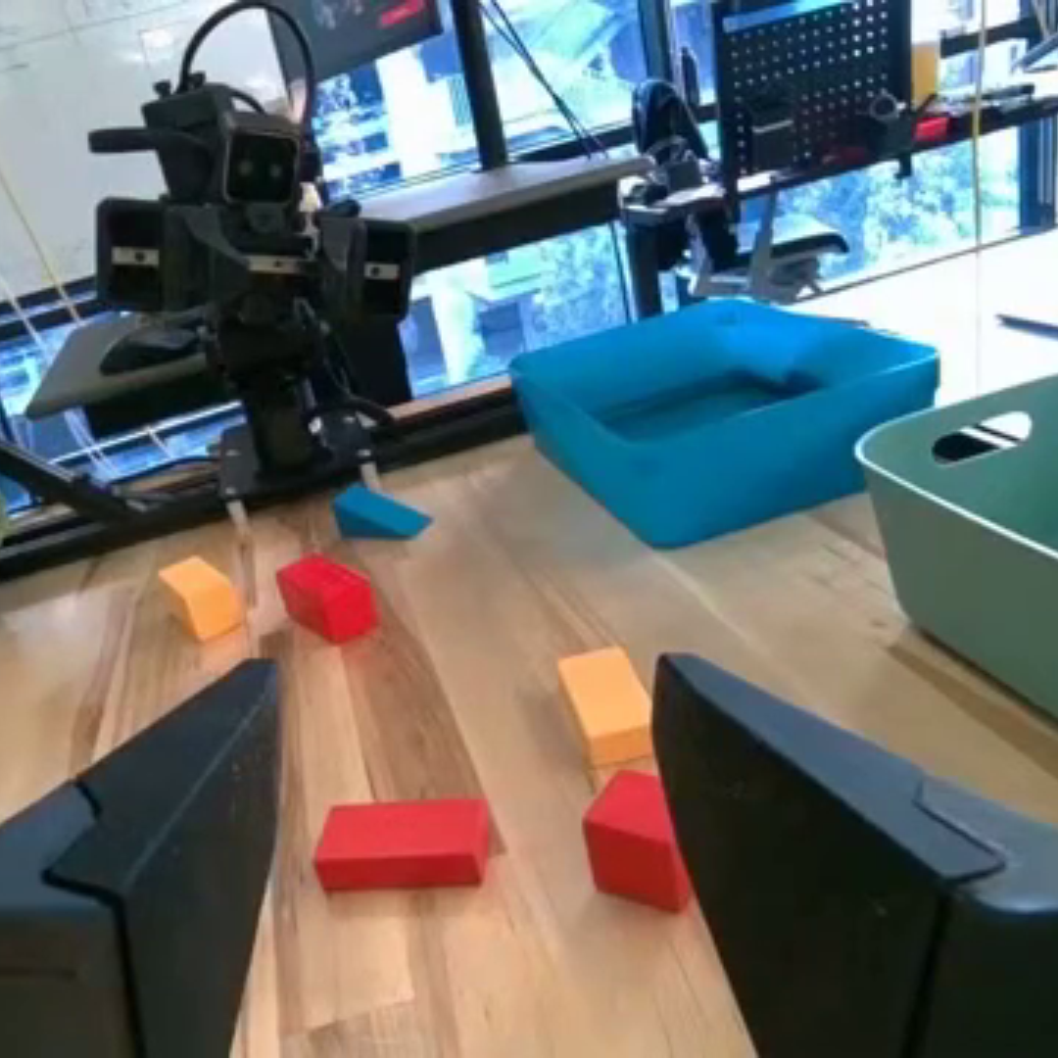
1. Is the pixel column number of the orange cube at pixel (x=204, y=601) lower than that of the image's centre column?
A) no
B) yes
B)
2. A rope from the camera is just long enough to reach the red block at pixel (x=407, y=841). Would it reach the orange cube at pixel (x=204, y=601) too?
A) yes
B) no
B)
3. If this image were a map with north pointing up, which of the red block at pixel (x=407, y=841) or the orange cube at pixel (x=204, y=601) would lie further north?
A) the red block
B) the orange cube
B)
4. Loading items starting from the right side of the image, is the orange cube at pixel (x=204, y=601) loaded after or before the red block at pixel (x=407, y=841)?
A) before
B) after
B)
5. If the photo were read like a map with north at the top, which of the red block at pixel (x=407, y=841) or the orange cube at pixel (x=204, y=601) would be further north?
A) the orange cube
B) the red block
A)
